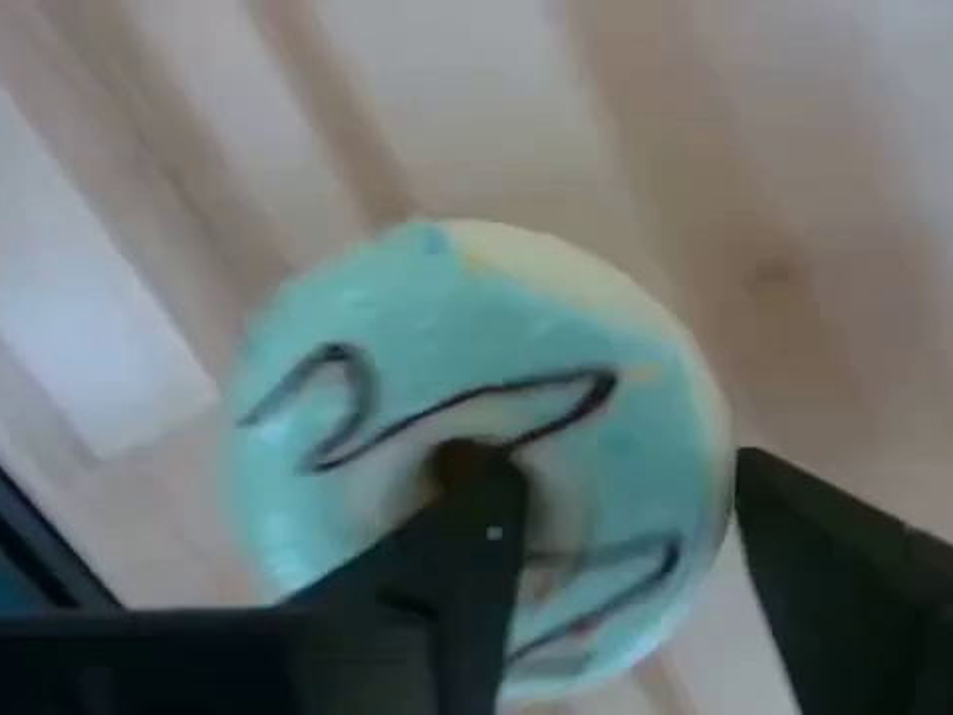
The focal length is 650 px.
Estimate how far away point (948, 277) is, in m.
0.10
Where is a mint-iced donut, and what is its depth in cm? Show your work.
Position in the image: (469, 368)
Edge pixels: (247, 341), (716, 552)
Apparent size = √((716 − 247)² + (552 − 341)²) = 514 px
Actual size ≈ 7.1 cm
Depth = focal length × actual size ÷ apparent size = 650 × 7.1 ÷ 514 = 9.0 cm
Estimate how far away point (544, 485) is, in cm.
8.7
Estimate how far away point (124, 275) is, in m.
0.11
